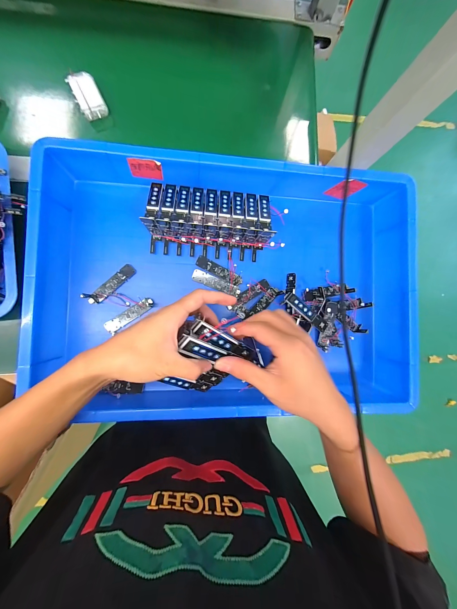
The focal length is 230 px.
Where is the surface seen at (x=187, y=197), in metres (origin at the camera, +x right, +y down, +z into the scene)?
(-0.061, -0.160, 0.342)

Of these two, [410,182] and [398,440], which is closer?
[410,182]

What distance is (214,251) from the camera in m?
0.38

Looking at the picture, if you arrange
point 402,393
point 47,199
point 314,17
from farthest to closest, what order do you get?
point 314,17
point 402,393
point 47,199

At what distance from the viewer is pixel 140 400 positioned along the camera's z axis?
13.53 inches

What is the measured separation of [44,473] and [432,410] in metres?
2.08

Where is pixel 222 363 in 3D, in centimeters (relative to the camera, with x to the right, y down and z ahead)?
(-0.6, 6.0, 23.1)

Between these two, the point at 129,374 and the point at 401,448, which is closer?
the point at 129,374

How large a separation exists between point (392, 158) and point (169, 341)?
1.96 m

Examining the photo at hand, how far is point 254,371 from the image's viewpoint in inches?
8.99

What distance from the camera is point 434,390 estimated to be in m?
1.51

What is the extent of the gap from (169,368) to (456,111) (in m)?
2.35

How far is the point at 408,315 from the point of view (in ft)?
1.15

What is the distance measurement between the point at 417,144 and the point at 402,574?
80.31 inches

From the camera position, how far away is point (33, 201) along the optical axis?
292mm

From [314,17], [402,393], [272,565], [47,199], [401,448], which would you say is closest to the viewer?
[272,565]

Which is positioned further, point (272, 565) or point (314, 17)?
point (314, 17)

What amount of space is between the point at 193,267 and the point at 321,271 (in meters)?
0.23

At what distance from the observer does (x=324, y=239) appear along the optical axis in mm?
406

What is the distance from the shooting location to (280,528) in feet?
0.76

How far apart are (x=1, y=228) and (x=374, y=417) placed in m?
2.30

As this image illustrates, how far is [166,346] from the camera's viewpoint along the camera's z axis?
0.732 feet

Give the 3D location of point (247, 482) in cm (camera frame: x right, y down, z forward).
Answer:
(2.3, 21.9, 28.3)
